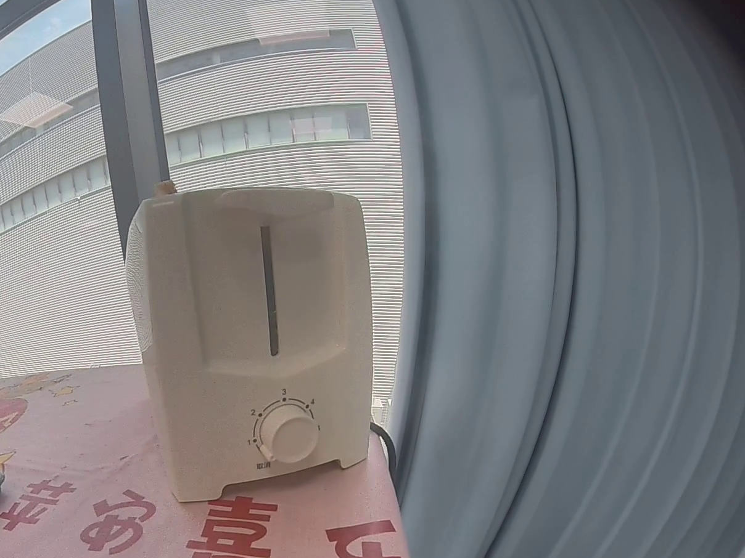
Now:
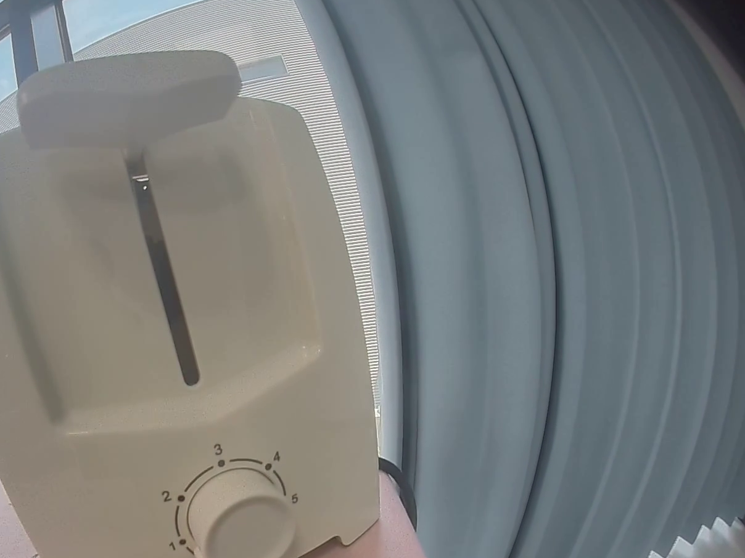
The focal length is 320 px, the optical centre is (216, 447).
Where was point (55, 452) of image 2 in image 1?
[198, 379]
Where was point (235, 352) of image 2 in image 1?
[300, 342]
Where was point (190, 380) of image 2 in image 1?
[273, 352]
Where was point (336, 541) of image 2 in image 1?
[337, 463]
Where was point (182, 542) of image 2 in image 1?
[255, 441]
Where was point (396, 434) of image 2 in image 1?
[401, 420]
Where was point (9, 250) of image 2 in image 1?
[194, 266]
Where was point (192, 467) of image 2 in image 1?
[269, 399]
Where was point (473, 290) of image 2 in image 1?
[488, 308]
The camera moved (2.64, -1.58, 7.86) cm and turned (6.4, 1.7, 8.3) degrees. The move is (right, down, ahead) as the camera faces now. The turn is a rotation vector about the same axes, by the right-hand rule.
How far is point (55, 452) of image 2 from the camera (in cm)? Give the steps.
In image 1: (198, 379)
Lens distortion: too large to triangulate
Estimated depth ~ 8.1 cm
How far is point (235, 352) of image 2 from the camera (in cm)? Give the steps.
In image 1: (300, 342)
Lens distortion: small
Corrected for the turn = (300, 342) rotated by (-6.4, -1.7, -8.3) degrees = (275, 371)
Parallax in x = 275 - 235 = 40 px
Pixels from centre = 275 - 216 = 59 px
Depth = (focal length * move right - pixels from centre * move ahead) / parallax = (320 * 2.64 - 59 * 7.86) / 40 = (844.8 - 463.74) / 40 = 381.06 / 40 = 9.5 cm
